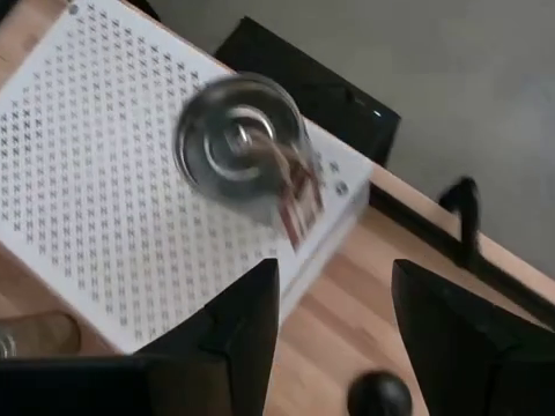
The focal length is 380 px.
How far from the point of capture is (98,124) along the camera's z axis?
33.5cm

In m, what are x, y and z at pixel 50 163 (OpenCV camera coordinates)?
(-0.196, -0.039, 0.338)

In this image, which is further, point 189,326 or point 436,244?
point 436,244

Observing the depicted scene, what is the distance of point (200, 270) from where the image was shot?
0.966ft

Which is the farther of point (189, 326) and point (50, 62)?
point (50, 62)

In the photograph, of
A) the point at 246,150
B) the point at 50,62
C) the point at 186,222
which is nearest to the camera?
the point at 246,150

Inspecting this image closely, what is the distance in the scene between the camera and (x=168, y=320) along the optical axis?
0.961 ft

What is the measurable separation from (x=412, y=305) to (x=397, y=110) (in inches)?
53.00

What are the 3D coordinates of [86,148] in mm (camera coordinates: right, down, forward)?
(-164, -51, 334)

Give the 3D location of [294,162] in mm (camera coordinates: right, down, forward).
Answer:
(10, -26, 216)

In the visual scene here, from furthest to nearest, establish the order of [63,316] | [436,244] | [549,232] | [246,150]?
1. [549,232]
2. [63,316]
3. [436,244]
4. [246,150]

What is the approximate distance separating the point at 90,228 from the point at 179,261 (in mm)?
84

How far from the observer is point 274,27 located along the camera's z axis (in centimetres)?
145.8

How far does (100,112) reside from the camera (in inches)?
13.27

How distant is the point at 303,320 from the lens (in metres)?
0.423

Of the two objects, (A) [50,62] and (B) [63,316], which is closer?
(A) [50,62]

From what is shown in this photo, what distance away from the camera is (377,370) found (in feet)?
1.303

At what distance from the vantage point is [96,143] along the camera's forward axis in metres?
0.333

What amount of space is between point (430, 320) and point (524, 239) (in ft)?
4.411

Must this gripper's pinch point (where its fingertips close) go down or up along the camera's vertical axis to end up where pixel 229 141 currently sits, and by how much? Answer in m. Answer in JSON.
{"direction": "up", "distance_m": 0.058}

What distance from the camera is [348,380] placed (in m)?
0.402

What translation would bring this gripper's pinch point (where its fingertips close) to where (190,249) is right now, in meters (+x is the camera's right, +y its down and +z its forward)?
(-0.087, 0.013, 0.192)

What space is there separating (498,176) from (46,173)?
130.0cm

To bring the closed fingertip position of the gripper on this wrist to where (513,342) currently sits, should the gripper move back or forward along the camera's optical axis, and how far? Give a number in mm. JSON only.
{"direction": "back", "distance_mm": 51}

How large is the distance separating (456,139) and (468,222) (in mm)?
1021

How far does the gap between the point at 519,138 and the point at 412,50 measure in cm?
49.5

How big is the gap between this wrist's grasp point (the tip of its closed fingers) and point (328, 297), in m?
0.326
